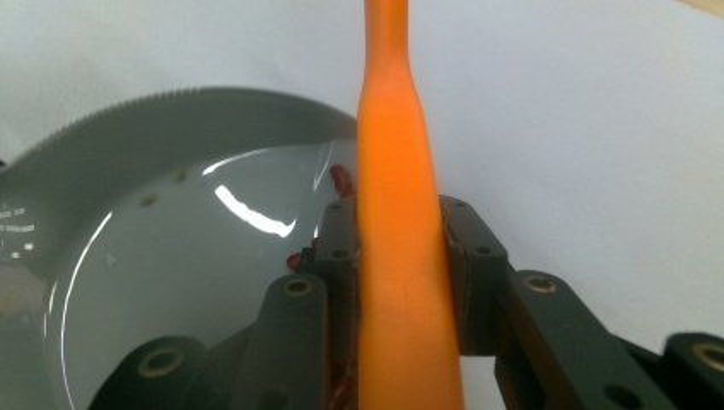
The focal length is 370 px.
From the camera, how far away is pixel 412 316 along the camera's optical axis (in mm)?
78

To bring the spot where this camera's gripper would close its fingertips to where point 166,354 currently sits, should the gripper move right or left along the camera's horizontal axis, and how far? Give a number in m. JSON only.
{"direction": "left", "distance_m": 0.040}

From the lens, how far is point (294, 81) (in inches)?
8.75

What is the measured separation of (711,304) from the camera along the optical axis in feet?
0.51

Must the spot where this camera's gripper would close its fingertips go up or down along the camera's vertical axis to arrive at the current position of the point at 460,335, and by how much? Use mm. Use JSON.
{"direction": "down", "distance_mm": 21}

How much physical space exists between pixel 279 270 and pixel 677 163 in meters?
0.21

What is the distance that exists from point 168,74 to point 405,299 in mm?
217

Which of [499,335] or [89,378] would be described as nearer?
[499,335]

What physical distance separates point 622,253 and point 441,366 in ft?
0.46

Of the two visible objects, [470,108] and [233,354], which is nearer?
[233,354]

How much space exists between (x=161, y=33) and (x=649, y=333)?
1.033ft

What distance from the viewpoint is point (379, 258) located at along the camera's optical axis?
0.282 ft

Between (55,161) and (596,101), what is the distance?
276mm

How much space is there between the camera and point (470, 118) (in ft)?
0.69

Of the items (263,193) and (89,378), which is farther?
(263,193)

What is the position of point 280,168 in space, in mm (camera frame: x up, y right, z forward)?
(18, -40, 187)

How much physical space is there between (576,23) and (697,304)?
0.20 m

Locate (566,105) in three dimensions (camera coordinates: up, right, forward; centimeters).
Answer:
(5.8, 11.9, 21.5)

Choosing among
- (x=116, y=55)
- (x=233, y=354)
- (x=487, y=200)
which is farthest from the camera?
(x=116, y=55)

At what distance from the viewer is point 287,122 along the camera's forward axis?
199mm

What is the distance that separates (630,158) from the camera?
19.6cm

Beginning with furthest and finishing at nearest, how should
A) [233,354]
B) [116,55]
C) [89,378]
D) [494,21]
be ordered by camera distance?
1. [494,21]
2. [116,55]
3. [89,378]
4. [233,354]

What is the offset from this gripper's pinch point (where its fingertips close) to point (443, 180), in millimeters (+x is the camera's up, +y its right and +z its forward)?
(19, 32, 75)

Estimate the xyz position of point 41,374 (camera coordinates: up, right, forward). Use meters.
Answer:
(-0.062, -0.115, 0.133)

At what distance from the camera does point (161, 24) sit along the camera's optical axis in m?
0.25

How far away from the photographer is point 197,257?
0.16 metres

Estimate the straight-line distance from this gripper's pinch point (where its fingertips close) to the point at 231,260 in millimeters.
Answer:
85
